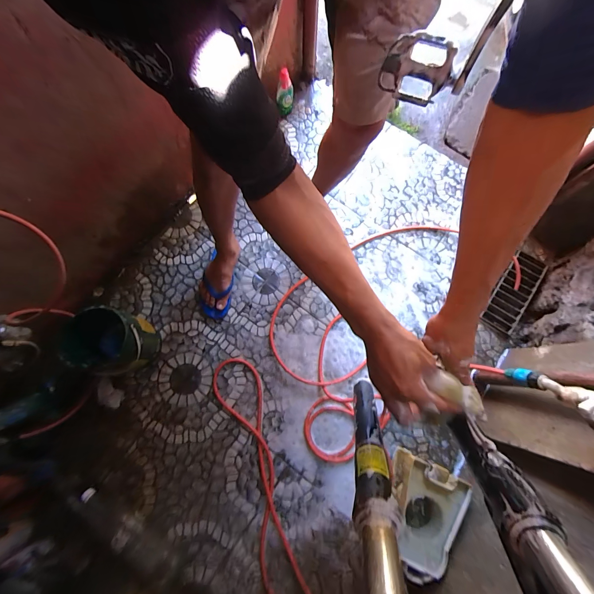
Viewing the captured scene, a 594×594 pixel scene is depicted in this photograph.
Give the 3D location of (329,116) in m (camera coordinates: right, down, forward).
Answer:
(0.137, -0.769, 1.200)

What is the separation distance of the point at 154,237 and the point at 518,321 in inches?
50.63

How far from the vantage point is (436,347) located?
41.4cm

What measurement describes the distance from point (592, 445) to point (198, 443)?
0.92 m

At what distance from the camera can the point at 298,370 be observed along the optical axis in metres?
0.91

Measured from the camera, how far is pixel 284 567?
0.76 m

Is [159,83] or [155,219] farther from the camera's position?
[155,219]

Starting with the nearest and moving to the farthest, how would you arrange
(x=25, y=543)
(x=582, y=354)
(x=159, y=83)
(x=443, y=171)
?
(x=159, y=83) < (x=582, y=354) < (x=25, y=543) < (x=443, y=171)

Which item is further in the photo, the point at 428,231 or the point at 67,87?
the point at 428,231

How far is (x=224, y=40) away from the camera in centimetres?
21.7

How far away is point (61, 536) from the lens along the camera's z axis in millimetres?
732

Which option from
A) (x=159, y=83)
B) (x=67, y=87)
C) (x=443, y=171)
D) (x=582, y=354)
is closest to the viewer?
(x=159, y=83)

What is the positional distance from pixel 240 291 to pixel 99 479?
67.7 cm

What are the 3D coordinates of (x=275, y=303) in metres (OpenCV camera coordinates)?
(-0.073, 0.022, 0.956)

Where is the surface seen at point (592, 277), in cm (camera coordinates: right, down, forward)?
(86.0, -5.6, 82.1)

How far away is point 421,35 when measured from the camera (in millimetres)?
396

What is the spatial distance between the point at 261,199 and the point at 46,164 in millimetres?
606

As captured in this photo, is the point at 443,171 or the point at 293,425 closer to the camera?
the point at 293,425

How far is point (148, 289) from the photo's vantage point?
97.1 cm

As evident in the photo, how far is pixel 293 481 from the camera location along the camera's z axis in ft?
2.68

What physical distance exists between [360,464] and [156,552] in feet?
2.58

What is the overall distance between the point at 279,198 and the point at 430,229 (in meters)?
0.87

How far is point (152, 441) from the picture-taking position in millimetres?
838
